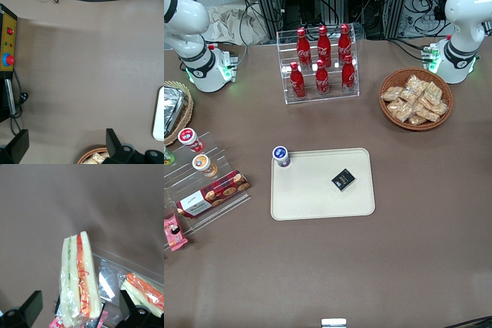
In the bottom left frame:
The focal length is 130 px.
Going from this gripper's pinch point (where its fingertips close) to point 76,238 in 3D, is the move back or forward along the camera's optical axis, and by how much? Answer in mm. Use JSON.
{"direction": "forward", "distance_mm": 94}

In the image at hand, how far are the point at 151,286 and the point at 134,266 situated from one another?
0.18m

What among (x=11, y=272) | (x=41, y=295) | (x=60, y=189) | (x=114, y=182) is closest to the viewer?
(x=41, y=295)

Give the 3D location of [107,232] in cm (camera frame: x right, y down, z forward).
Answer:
(7.7, -4.0, 39.5)

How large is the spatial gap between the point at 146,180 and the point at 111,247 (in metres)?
0.21

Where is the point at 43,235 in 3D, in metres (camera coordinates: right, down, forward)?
(-0.122, -0.032, 0.426)

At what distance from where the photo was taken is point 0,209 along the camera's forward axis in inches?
17.10

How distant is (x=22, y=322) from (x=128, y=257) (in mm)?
354

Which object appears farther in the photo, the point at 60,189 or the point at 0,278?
the point at 0,278

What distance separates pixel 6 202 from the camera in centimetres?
42.8

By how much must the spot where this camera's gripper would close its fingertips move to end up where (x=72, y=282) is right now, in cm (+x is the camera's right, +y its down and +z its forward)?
(-1.4, 0.0, 3.7)

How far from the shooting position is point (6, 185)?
1.379ft

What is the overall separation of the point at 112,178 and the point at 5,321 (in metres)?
0.40

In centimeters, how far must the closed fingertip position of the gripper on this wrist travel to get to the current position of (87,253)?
7.5

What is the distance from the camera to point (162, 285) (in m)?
0.39

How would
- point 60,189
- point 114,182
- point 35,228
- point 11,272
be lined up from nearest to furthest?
point 114,182, point 60,189, point 35,228, point 11,272

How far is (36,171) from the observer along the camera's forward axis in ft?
1.31

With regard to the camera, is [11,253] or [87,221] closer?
[87,221]

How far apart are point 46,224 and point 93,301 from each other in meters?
0.31

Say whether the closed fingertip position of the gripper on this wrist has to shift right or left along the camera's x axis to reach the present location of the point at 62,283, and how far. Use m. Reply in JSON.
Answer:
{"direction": "left", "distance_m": 0.029}

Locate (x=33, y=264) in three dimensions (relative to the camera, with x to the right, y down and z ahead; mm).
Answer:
(-158, 63, 444)

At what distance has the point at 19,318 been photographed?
97 mm

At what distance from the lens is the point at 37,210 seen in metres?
0.42

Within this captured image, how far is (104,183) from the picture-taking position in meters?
0.38

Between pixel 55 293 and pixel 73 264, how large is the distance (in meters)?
0.28

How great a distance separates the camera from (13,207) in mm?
428

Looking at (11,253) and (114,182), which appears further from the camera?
(11,253)
